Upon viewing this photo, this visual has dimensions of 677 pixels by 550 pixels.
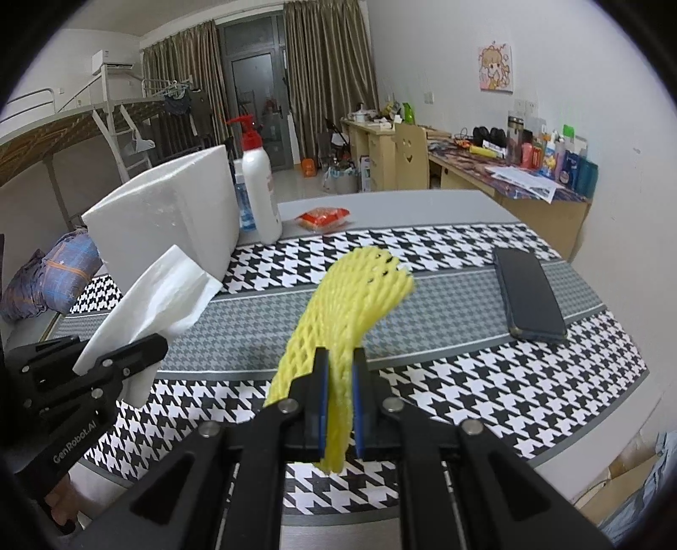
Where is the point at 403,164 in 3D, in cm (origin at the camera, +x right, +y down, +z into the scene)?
(31.7, -60.5, 114.1)

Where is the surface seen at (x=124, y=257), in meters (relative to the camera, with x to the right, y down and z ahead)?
(-0.273, -0.039, 0.245)

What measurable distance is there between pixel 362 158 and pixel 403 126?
56.24 inches

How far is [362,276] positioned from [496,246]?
32.3cm

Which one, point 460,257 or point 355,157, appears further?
point 355,157

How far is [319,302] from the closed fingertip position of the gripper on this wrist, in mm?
36

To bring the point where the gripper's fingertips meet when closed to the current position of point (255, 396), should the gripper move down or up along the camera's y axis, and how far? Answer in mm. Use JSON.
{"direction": "down", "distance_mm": 55}

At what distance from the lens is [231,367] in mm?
222

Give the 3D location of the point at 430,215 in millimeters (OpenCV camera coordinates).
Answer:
(162, -129, 428)

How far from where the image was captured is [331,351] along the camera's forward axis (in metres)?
0.112

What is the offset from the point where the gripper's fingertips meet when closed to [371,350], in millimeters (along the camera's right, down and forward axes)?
(28, 19, 99)

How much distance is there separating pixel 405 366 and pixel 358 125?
7.729 feet

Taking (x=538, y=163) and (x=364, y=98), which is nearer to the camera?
(x=538, y=163)

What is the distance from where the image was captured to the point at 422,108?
6.054 ft

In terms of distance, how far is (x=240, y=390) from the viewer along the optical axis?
20.3cm

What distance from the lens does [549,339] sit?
0.653 ft

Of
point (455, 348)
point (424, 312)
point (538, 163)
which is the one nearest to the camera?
point (455, 348)

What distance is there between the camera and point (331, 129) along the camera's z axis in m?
2.731

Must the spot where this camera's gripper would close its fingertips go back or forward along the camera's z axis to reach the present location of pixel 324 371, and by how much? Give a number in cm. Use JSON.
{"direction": "back", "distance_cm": 3.4}

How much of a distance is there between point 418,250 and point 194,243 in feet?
0.933

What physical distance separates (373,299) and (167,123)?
170.05 inches

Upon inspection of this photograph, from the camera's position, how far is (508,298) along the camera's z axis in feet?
0.795

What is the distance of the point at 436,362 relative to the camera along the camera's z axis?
21.1 cm

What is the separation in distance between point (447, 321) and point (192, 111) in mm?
3600

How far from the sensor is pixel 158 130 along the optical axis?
8.626 feet

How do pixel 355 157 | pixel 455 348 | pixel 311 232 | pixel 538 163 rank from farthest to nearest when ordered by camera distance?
1. pixel 355 157
2. pixel 538 163
3. pixel 311 232
4. pixel 455 348

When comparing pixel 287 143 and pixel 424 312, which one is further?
pixel 287 143
